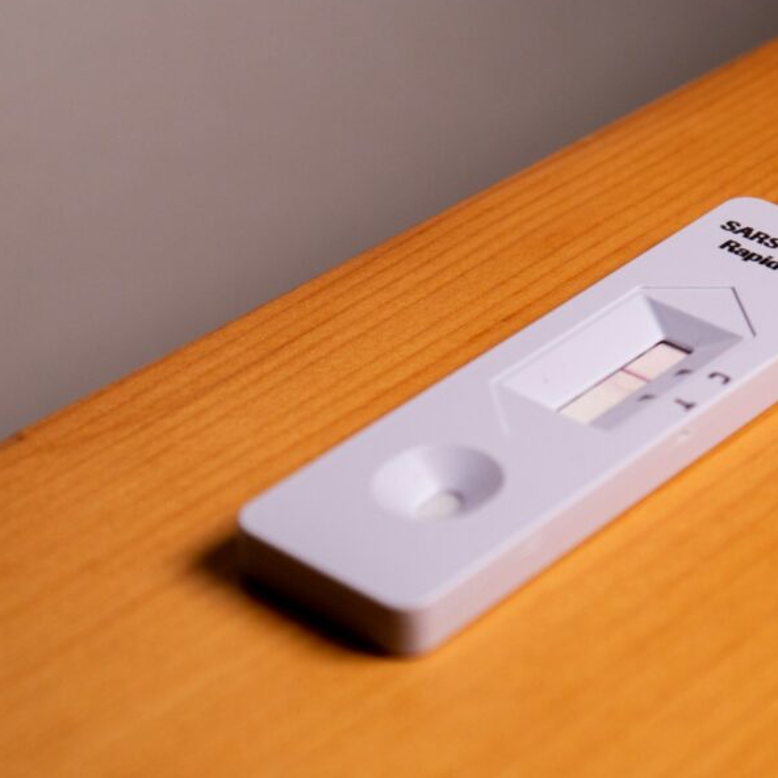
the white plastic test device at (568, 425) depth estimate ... 21.3cm
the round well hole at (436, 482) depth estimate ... 21.2cm
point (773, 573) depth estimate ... 20.7cm
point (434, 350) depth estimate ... 23.4cm
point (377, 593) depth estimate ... 19.7cm
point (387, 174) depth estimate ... 26.4cm
